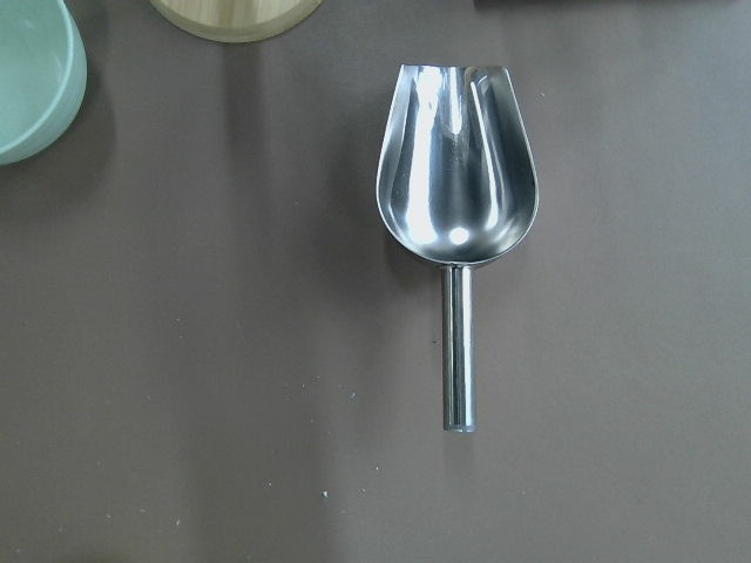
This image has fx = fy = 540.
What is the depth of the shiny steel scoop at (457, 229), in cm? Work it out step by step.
True size ≈ 23.5 cm
Edge pixels: (457, 67), (457, 431)
Size in the image = 431 − 67 = 364 px
Depth = focal length × true size / size in the image = 540 × 23.5 / 364 = 34.9 cm
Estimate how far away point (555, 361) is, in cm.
35.8
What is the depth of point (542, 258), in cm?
36.3
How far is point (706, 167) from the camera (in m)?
0.367
